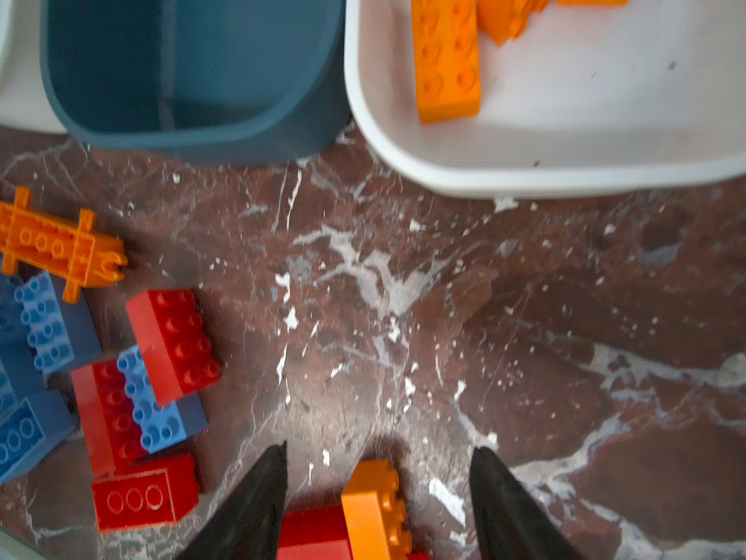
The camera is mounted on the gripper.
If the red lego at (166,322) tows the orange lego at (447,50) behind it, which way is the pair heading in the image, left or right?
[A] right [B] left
[B] left
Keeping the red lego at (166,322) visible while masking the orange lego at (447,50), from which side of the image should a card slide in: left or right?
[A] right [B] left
[A] right
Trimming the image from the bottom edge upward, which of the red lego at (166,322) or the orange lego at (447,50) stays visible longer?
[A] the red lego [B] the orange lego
[B] the orange lego
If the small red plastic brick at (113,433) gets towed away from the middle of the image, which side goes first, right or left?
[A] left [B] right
[A] left
